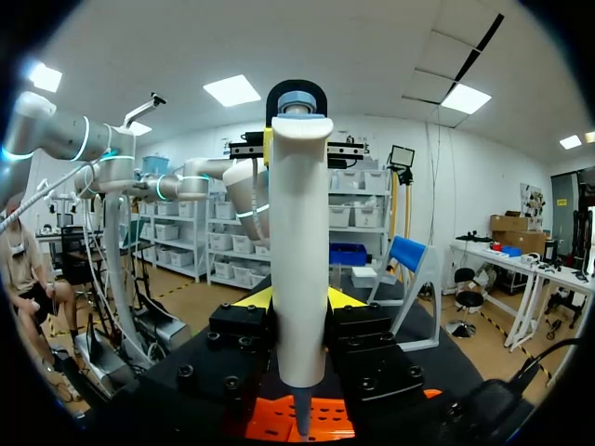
[INFO] sensor-to-point at (x=330, y=381) distance: 0.3 m
[INFO] depth reading for the point at (x=178, y=294): 2.0 m
[INFO] sensor-to-point at (x=449, y=227) distance: 2.4 m
[INFO] estimated depth of the point at (x=449, y=187): 2.4 m
[INFO] camera depth of the point at (x=170, y=288): 2.1 m
[INFO] camera-to-point at (x=420, y=299) distance: 2.1 m
[INFO] the point at (x=430, y=152) z-depth: 2.4 m
